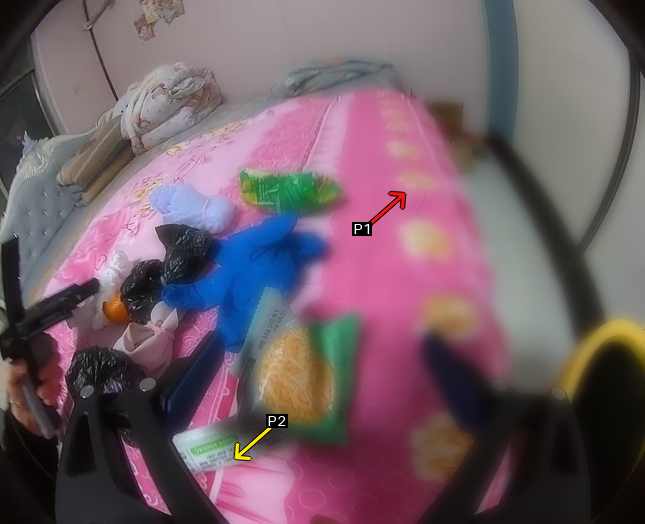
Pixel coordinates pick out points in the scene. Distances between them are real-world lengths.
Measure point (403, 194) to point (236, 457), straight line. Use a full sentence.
distance from point (403, 194) to point (236, 457) is roughly 26.7 cm
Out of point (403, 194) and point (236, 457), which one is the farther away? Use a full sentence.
Of point (403, 194) and point (236, 457), the camera is farther from point (403, 194).
